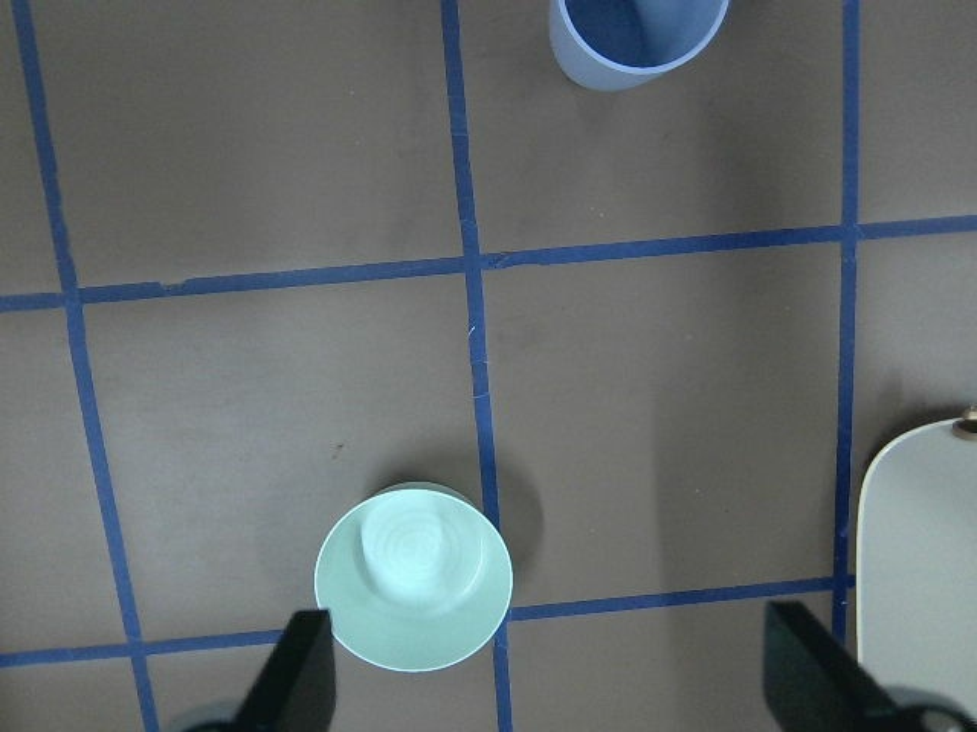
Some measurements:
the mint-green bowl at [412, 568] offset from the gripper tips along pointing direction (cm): 30.0
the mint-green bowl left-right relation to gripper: left
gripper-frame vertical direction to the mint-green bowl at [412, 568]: down
